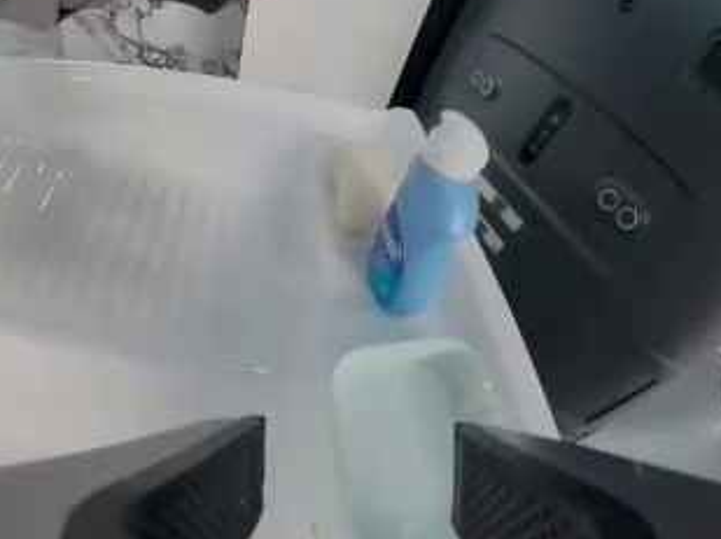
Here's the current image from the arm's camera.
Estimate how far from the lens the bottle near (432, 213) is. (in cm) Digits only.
16.1

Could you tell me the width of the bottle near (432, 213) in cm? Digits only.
4.2

